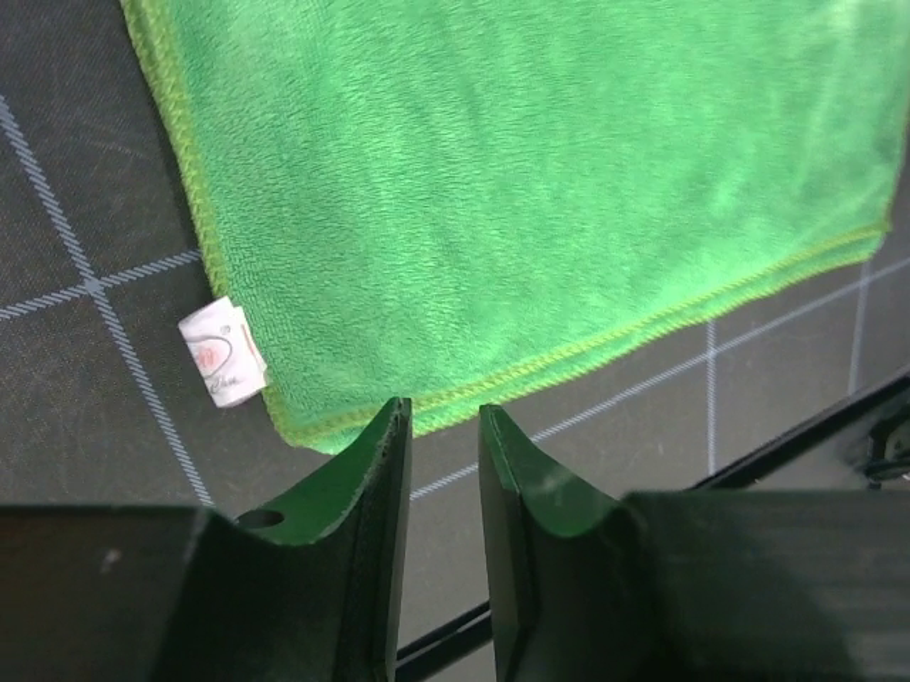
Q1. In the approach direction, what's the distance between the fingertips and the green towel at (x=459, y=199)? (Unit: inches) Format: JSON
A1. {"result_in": 2.7}

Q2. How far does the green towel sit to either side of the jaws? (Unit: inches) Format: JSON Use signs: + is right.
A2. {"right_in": 0.2}

